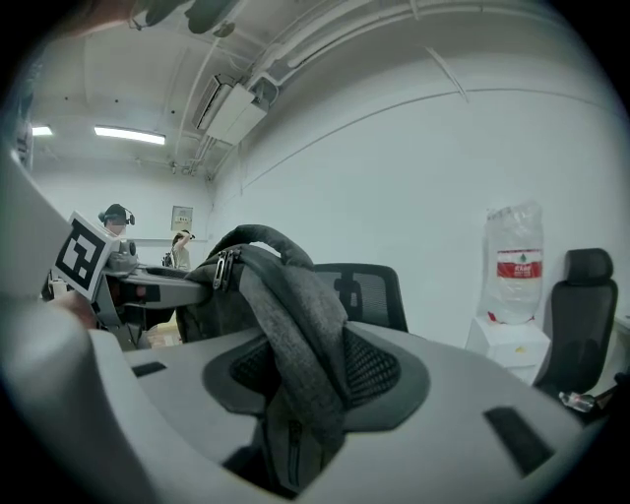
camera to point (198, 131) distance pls 152.4 cm
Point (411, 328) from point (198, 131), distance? 325.2 cm
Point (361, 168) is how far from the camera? 78.1 cm
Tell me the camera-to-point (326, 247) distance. 95.0 cm
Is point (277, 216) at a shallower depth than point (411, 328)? nope
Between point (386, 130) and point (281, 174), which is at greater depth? point (281, 174)
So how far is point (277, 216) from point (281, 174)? 38.8 cm
